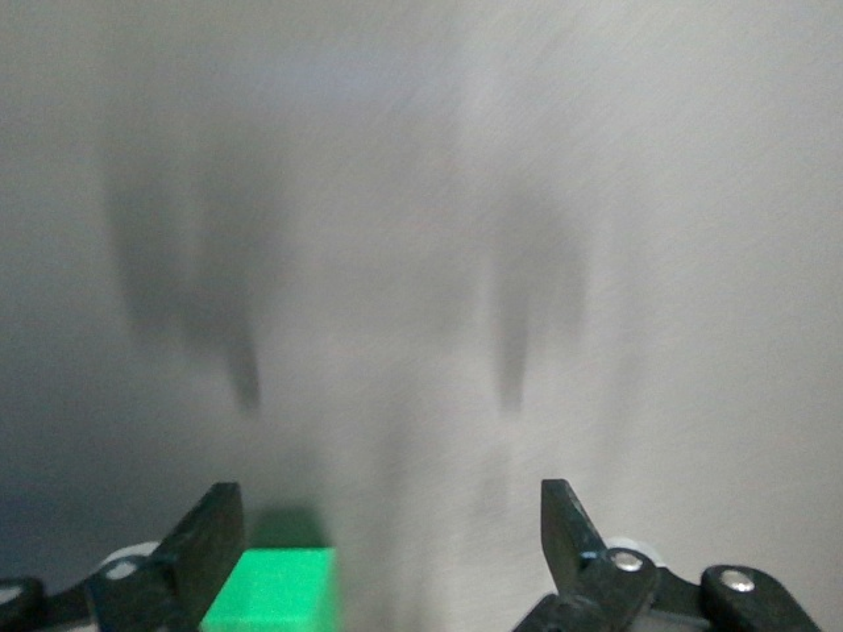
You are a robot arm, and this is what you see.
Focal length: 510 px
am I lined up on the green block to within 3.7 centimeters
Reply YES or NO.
NO.
